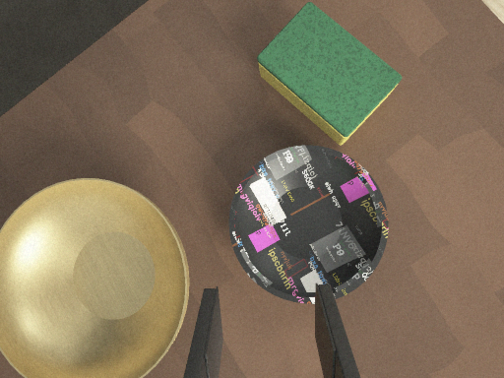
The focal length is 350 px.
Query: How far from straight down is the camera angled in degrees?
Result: 8
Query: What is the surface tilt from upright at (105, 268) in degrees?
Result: 90
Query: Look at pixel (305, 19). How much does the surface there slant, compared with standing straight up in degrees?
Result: 90
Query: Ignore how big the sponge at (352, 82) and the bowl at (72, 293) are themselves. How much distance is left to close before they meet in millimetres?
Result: 136
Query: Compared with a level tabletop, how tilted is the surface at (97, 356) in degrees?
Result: 41
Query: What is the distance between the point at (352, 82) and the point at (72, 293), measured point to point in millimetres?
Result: 294
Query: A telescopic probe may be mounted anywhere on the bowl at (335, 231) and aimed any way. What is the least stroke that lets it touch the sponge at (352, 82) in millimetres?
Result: 12
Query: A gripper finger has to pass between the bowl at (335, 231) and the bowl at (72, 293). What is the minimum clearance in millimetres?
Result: 35
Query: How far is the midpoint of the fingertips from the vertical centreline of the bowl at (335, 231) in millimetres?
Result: 37
